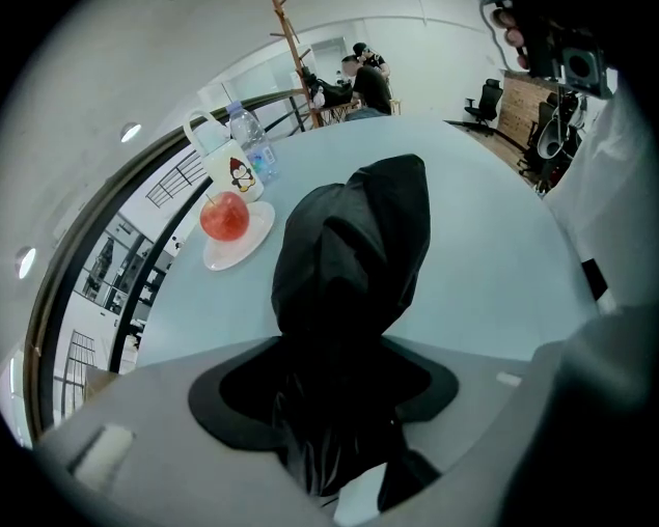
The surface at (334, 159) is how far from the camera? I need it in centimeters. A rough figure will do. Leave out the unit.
33
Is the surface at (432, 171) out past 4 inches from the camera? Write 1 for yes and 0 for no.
1
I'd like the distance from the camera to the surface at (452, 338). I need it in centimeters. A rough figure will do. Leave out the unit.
11
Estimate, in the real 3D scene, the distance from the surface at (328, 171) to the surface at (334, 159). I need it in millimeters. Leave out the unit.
64
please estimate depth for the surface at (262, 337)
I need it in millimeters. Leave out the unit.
147
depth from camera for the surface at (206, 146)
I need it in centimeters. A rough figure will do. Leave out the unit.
19
